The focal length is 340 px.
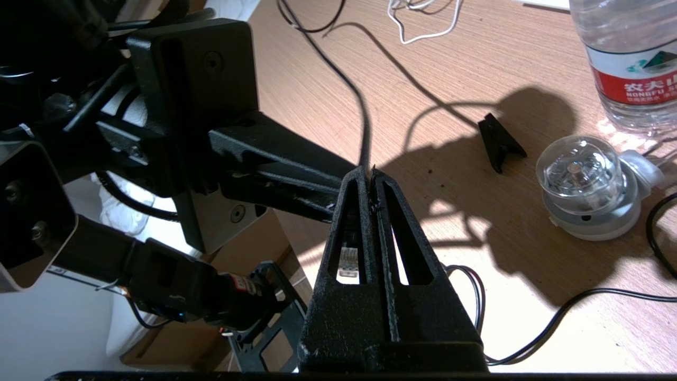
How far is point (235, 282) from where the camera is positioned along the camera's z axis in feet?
1.853

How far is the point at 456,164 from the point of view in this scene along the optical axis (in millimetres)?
379

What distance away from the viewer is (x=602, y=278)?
0.257m

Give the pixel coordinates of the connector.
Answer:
[348,262]

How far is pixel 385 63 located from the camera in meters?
0.525

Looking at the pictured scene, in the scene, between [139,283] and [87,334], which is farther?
[87,334]

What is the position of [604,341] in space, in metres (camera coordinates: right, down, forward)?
(0.188, 0.104, 0.245)

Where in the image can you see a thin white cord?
[429, 35]

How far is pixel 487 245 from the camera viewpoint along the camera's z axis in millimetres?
324

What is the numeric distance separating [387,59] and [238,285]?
43.0 cm

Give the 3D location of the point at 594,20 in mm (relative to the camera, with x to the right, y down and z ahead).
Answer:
(139, -96, 188)

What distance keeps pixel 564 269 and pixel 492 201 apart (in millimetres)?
87

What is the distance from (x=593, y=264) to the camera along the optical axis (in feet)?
0.866

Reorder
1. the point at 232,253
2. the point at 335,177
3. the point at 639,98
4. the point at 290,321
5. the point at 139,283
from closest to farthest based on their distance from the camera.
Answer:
1. the point at 335,177
2. the point at 639,98
3. the point at 139,283
4. the point at 290,321
5. the point at 232,253

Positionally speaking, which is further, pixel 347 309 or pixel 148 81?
pixel 148 81

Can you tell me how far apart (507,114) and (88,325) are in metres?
1.993

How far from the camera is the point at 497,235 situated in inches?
12.64

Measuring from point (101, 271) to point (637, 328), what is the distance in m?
0.507

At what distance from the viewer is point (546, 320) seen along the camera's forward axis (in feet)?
0.893
